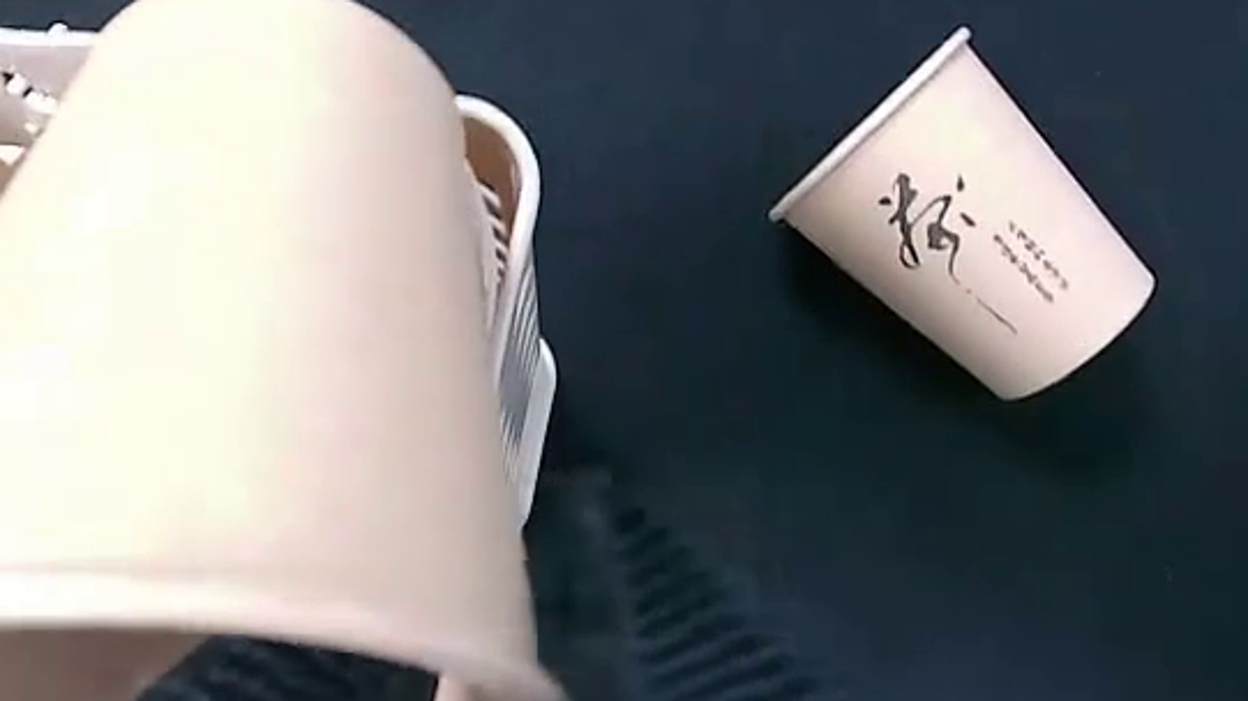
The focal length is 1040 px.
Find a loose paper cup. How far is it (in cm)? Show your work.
Position in the image: (979, 247)
Opposite edges: (865, 120), (1089, 356)
Span in pixels = √((1089 − 865)² + (356 − 120)²) = 325 px
Real span ≈ 8.3 cm
Distance = focal length × real span ÷ span in pixels = 1040 × 8.3 ÷ 325 = 26.6 cm
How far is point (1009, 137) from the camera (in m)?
0.259
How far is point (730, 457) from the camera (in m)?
0.313
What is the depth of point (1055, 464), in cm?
30.8
